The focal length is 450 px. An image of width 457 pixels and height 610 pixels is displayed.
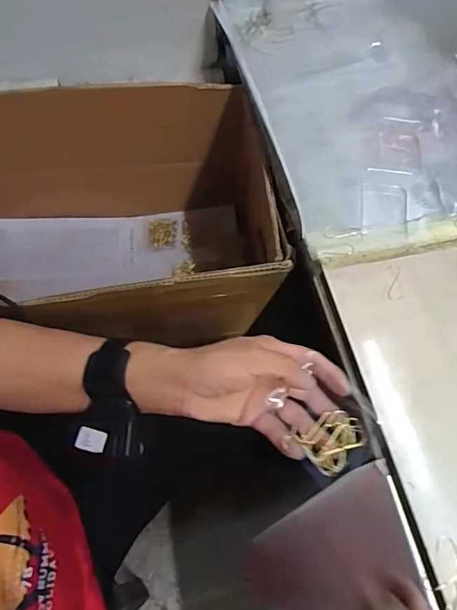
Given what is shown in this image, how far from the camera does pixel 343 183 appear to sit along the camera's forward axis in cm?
50.6

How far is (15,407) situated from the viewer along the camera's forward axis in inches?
15.94

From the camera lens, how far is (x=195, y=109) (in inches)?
26.73

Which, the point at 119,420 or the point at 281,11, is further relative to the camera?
the point at 281,11

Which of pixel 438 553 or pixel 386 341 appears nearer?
pixel 438 553

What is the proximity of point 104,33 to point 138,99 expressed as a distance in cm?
14.2

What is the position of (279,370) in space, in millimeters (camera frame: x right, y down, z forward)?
(40, 51, 353)

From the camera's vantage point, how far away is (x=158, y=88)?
64.9cm

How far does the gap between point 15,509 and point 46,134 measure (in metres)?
0.592

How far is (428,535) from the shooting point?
34.2cm

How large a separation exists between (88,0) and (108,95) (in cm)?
14.8

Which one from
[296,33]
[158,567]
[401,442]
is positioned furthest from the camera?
[158,567]

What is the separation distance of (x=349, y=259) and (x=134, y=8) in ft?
1.755

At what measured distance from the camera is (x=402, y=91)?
0.565 metres

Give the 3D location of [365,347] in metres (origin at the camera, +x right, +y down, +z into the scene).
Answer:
(0.129, 0.040, 0.422)

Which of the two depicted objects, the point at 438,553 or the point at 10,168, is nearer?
the point at 438,553

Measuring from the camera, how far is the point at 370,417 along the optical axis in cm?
37.5

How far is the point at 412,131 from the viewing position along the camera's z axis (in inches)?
21.19

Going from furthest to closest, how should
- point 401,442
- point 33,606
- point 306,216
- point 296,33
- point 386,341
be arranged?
point 296,33 → point 306,216 → point 386,341 → point 401,442 → point 33,606

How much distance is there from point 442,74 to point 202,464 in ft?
2.024

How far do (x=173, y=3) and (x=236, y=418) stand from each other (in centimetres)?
64.4

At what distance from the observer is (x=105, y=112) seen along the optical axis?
0.683 meters

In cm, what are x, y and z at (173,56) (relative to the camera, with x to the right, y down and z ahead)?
(-9.4, -42.5, 74.2)
